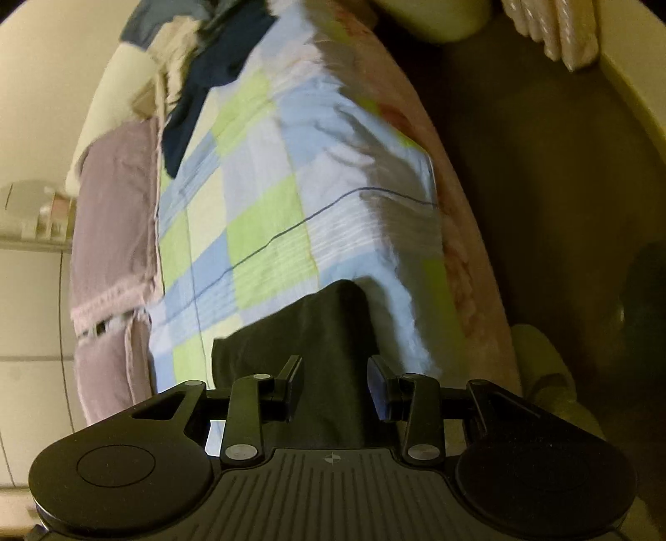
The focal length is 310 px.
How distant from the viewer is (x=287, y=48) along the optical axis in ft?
1.31

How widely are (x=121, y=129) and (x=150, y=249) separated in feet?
1.71

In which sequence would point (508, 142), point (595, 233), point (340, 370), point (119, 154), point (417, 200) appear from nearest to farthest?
point (340, 370) < point (417, 200) < point (595, 233) < point (508, 142) < point (119, 154)

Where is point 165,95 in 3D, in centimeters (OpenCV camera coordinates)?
(-50.6, -58.6, 70.4)

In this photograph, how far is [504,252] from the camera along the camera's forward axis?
0.69 metres

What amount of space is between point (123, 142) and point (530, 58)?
50.81 inches

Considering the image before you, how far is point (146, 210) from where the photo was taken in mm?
731

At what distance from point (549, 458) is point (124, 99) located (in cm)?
123.3

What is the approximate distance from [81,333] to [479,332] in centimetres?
109.3

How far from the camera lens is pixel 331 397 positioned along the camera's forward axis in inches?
10.95

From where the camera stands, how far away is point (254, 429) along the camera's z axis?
0.07 m

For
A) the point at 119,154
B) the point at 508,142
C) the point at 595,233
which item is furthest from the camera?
the point at 119,154

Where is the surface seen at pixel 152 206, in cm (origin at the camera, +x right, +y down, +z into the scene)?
(-49.9, -23.0, 73.6)

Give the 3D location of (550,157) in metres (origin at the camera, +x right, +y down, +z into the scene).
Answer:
(0.545, -0.334, 0.590)

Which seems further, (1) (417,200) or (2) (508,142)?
(2) (508,142)

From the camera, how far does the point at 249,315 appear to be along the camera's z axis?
44.4 cm

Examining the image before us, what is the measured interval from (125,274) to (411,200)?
734 millimetres

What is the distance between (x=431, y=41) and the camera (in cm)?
73.0

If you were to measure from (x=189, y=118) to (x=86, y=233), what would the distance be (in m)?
0.51

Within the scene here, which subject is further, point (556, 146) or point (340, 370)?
point (556, 146)

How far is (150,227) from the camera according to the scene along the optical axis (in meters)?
0.72

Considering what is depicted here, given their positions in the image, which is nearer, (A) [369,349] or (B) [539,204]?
(A) [369,349]

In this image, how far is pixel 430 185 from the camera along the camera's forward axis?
342 mm
